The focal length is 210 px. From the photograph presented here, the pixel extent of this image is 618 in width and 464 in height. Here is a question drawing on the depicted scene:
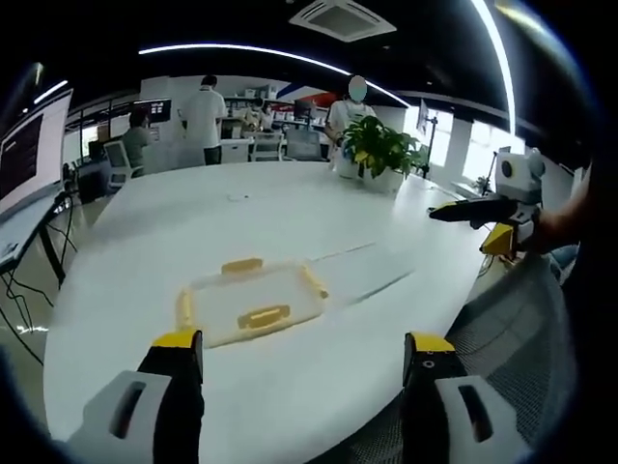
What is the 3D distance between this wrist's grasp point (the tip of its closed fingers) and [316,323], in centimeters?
13.3

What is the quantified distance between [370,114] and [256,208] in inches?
67.34

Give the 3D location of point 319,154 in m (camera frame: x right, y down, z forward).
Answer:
(0.173, -1.112, 2.526)

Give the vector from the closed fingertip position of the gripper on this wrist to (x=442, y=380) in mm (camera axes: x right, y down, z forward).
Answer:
(57, 6, -71)

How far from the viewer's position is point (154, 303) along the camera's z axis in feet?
0.721

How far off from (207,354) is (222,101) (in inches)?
109.55

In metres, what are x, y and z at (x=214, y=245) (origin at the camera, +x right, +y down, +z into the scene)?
(-0.172, 0.011, 0.362)

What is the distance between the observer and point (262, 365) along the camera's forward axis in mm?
183

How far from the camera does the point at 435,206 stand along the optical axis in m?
0.852

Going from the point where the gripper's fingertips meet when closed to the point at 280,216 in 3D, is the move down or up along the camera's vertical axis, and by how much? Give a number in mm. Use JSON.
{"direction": "up", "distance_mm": 108}

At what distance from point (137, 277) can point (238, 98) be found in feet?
19.823

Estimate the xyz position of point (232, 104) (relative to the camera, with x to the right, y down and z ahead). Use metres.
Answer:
(-2.056, -3.738, 4.553)

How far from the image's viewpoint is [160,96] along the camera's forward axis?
3.217 meters

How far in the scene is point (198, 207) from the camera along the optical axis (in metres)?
0.503

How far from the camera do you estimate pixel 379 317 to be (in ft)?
0.851

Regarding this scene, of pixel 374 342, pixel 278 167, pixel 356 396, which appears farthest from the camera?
pixel 278 167

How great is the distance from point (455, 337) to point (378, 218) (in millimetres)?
404

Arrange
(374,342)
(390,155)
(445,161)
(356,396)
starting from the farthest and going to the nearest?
(445,161), (390,155), (374,342), (356,396)

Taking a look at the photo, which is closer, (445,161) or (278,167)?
(278,167)

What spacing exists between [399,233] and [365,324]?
33.4cm

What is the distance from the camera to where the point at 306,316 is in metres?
0.250

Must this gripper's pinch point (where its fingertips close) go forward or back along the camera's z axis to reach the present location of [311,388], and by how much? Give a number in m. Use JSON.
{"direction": "forward", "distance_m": 0.043}

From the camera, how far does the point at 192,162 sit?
1.185 metres

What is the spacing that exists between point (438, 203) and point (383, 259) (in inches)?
31.47

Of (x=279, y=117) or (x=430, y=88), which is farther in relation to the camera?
(x=279, y=117)

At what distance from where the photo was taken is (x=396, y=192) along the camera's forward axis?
0.808 metres

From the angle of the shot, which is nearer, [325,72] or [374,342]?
[374,342]
